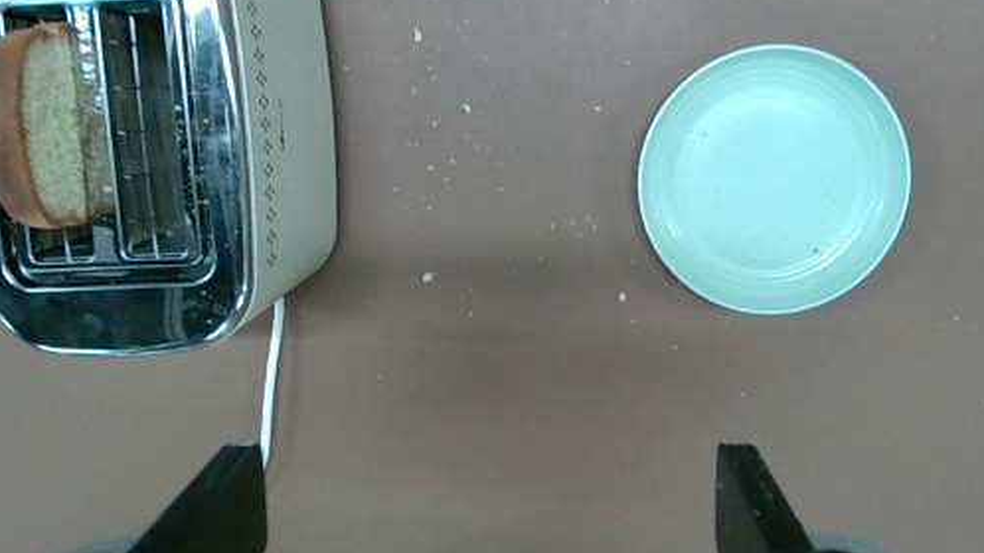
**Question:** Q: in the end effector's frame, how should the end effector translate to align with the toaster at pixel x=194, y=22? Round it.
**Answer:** 0.17 metres left and 0.12 metres up in the gripper's own frame.

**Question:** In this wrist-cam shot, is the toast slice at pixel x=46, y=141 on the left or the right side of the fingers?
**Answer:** Left, that's it.

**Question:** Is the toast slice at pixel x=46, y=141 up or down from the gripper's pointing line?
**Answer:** In the gripper frame, the vertical direction toward the toast slice at pixel x=46, y=141 is up.

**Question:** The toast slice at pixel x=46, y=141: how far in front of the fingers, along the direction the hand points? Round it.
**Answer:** Close to 0.22 metres.

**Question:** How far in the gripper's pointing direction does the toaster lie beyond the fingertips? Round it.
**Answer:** Something like 0.24 metres.

